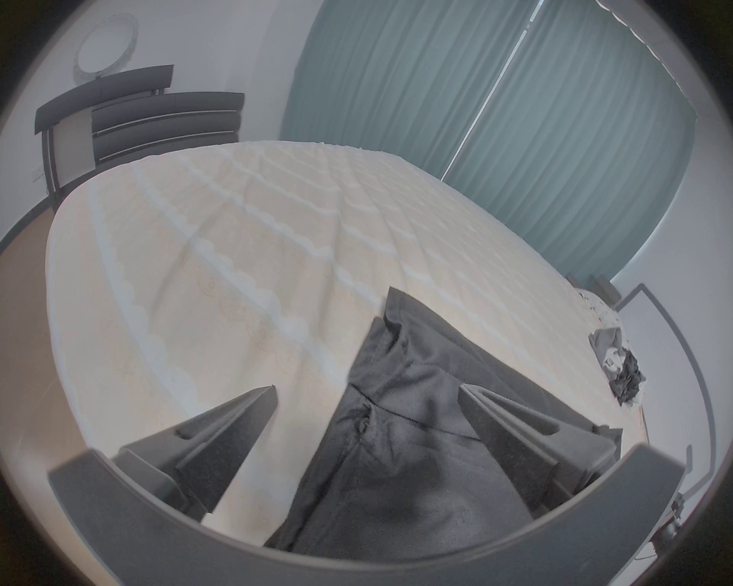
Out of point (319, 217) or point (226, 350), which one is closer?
point (226, 350)

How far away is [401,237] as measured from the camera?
10.86 inches

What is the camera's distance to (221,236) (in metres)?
0.15

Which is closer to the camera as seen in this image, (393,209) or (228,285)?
(228,285)

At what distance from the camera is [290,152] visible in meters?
0.38

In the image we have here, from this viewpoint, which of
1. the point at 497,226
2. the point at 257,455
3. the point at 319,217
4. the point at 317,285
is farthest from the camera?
the point at 497,226

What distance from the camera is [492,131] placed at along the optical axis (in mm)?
967

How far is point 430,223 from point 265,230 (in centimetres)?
31.1

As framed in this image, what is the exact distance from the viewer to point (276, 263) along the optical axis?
16.0cm

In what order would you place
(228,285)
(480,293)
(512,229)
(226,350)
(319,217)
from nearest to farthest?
(226,350) → (228,285) → (319,217) → (480,293) → (512,229)

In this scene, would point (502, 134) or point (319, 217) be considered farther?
point (502, 134)

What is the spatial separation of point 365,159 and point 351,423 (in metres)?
0.76

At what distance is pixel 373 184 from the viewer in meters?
0.42

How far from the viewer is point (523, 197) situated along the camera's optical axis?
111.3 centimetres

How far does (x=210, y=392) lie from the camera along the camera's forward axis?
0.08 meters

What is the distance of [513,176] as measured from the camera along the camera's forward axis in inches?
42.27

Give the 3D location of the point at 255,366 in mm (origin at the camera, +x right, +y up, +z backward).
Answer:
(-64, -43, -102)

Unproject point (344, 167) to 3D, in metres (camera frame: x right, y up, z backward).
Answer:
(-0.053, 0.307, -0.432)

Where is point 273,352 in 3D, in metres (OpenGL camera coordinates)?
(-0.057, -0.037, -0.113)

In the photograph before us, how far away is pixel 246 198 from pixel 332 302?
180mm

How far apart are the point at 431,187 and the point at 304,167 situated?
55.6 centimetres

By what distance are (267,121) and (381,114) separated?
106.7 cm

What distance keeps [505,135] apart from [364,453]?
5.658 feet
